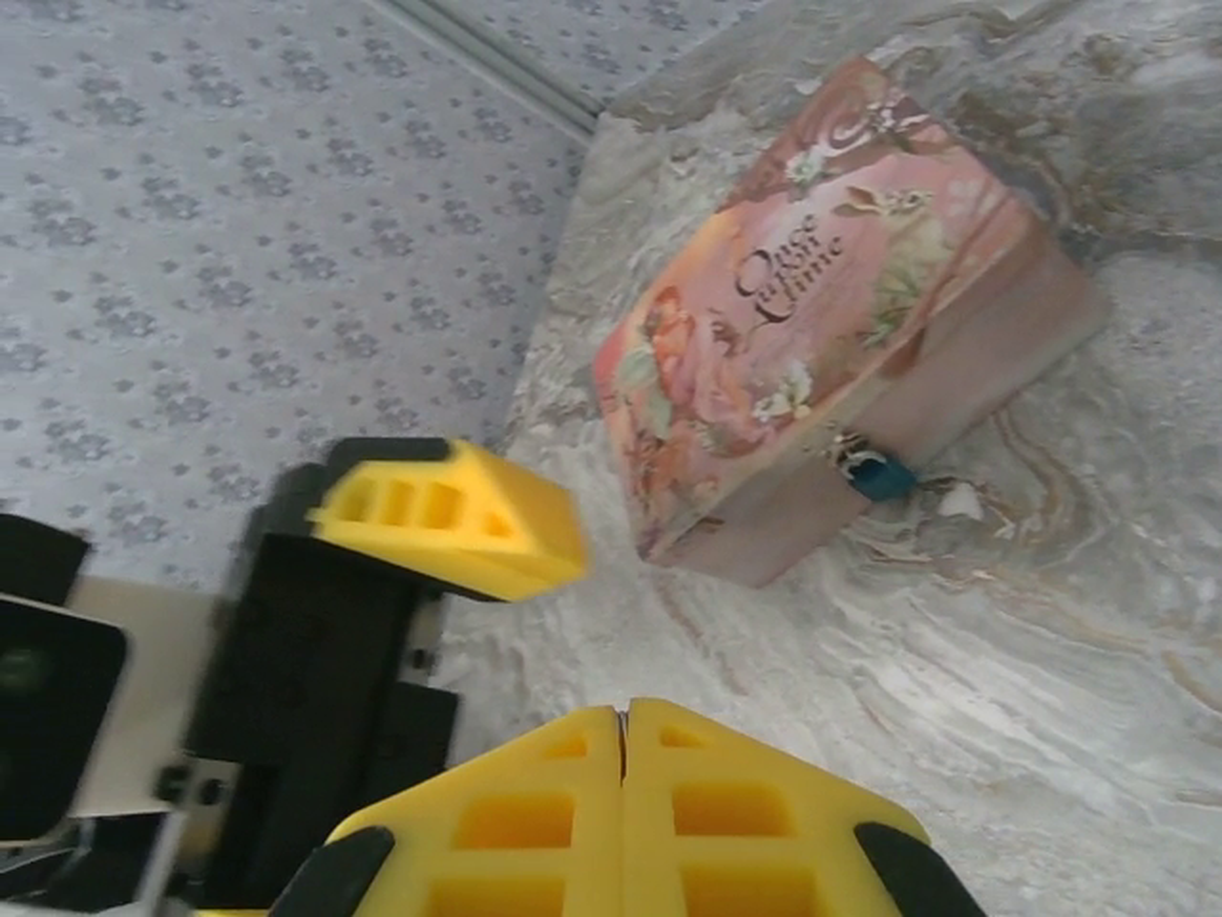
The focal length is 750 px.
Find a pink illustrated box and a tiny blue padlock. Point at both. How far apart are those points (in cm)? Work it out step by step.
Pink illustrated box: pixel (871, 291), depth ≈ 33.4 cm
Tiny blue padlock: pixel (871, 472), depth ≈ 36.1 cm
Difference in the image plane ≈ 8.3 cm
Depth difference = 36.1 - 33.4 = 2.7 cm
Total distance = √(difference in the image plane² + depth difference²) = √(8.3² + 2.7²) = 8.7 cm
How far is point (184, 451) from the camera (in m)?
0.690
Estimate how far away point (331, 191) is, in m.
0.753
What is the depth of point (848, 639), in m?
0.388
